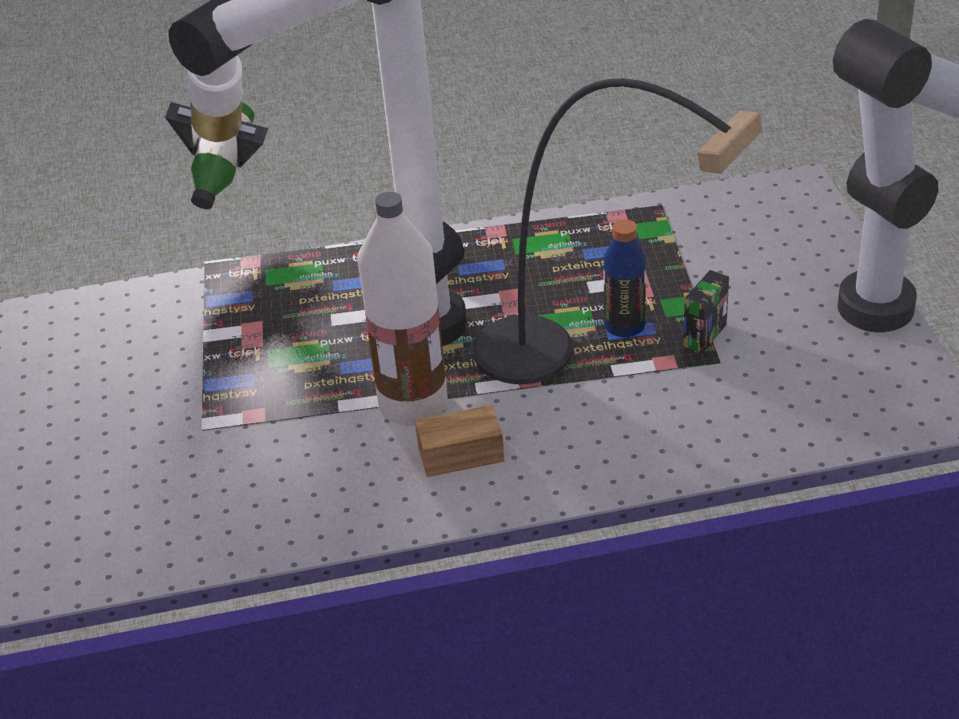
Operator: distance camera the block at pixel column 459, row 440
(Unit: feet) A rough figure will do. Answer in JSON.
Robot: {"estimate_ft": 6}
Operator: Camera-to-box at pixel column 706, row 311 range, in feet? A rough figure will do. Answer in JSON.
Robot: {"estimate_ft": 6}
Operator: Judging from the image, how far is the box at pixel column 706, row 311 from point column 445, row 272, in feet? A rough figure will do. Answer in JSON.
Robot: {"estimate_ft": 1}
